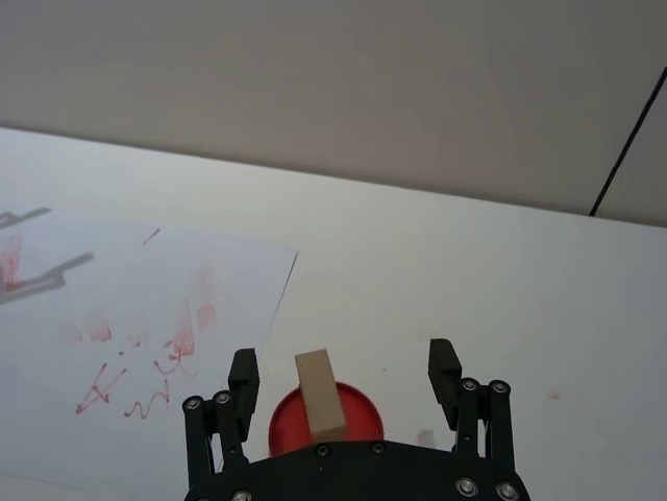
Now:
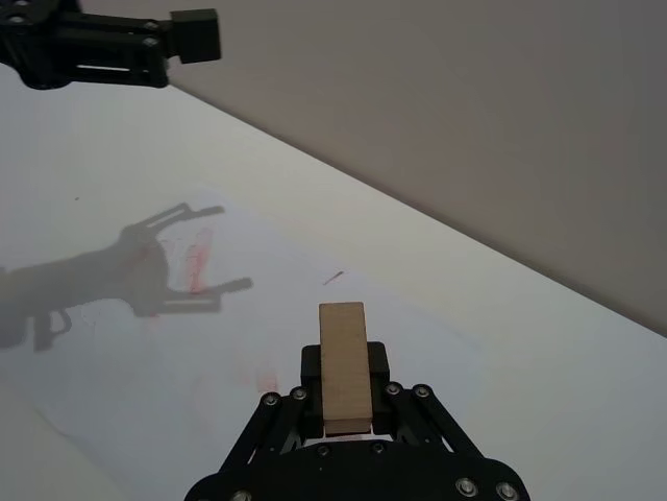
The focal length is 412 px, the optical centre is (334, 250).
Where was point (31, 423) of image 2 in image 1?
out of view
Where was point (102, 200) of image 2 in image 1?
out of view
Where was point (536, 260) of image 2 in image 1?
[337, 171]
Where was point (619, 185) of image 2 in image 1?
[361, 87]
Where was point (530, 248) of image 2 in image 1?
[330, 163]
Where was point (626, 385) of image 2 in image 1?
[412, 231]
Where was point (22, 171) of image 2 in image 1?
out of view
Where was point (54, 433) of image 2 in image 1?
out of view
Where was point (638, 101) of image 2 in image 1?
[342, 19]
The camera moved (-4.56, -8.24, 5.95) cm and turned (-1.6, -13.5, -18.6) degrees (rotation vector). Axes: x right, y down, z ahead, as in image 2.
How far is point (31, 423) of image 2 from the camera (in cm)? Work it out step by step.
Same point in image 1: out of view, so can't triangulate
Depth by eye ≈ 24.3 cm
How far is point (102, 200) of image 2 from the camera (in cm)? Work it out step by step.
Same point in image 1: out of view, so can't triangulate
Depth by eye ≈ 36.6 cm
